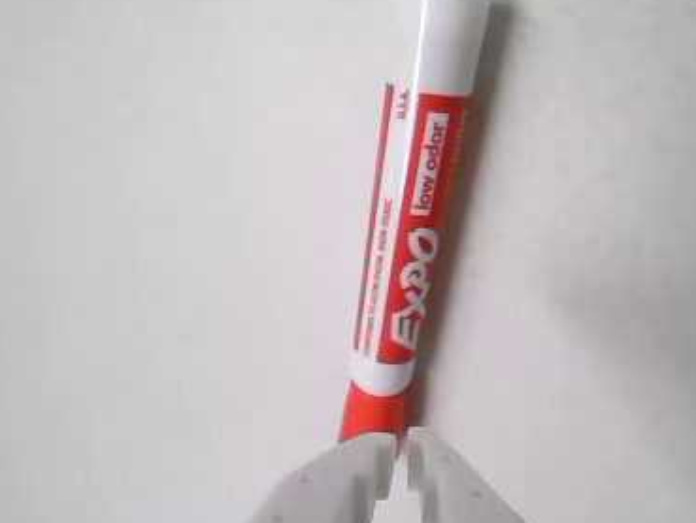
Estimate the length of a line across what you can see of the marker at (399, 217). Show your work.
Physical size ~ 1.5 cm
Edge pixels: (371, 212), (441, 226)
Size in pixels = sqrt((441 - 371)**2 + (226 - 212)**2) = 71 px
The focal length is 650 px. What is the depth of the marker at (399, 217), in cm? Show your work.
Distance from the camera = focal length * physical size / size in pixels = 650 * 1.5 / 71 = 13.7 cm
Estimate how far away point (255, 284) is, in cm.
17.4
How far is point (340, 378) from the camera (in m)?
0.178
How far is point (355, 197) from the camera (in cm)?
15.2
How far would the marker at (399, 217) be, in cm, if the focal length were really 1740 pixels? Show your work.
Distance from the camera = focal length * physical size / size in pixels = 1740 * 1.5 / 71 = 36.8 cm
